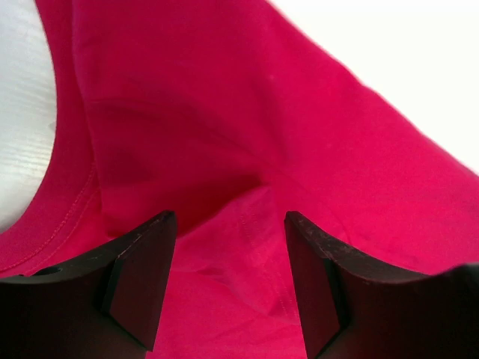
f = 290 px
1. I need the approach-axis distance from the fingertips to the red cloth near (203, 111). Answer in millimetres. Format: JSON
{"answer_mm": 52}
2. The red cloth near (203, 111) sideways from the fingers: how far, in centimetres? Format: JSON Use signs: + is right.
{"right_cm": -1.5}
